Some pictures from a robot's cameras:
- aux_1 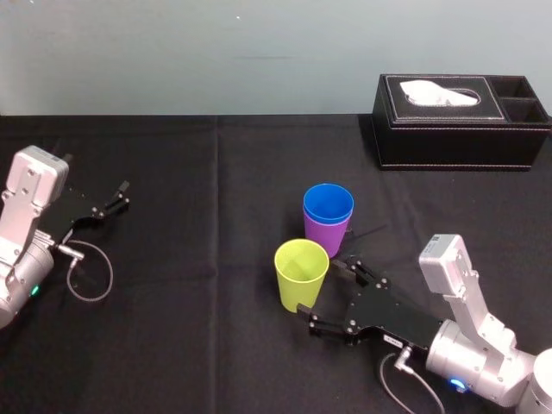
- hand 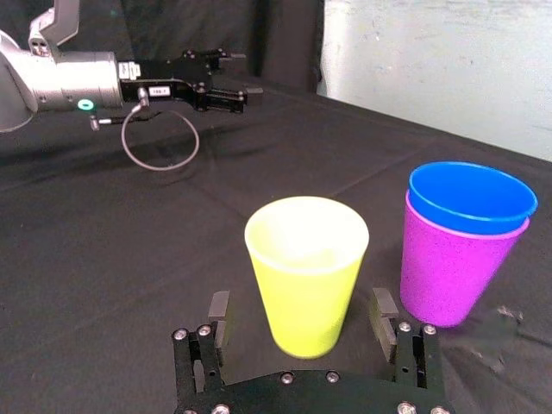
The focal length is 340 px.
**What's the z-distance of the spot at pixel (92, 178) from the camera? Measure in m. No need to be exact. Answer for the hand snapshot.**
It's 0.41 metres away.

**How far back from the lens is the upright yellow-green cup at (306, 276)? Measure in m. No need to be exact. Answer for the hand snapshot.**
I'd say 0.15 metres.

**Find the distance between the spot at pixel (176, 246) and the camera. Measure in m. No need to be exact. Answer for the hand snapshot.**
Somewhere near 0.30 metres.

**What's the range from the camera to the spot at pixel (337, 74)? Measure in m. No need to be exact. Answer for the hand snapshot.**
Maybe 0.98 metres.

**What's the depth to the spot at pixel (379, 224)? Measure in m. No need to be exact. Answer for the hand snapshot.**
The camera is 0.32 metres from the spot at pixel (379, 224).

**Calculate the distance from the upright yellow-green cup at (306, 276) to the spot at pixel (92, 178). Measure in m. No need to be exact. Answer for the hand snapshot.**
I get 0.36 metres.

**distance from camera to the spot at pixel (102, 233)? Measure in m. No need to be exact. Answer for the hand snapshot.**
0.32 metres from the camera.

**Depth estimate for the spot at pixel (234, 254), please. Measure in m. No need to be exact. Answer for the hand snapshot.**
It's about 0.29 metres away.

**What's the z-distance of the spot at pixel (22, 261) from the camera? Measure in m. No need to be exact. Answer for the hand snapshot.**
The spot at pixel (22, 261) sits about 0.29 metres away.

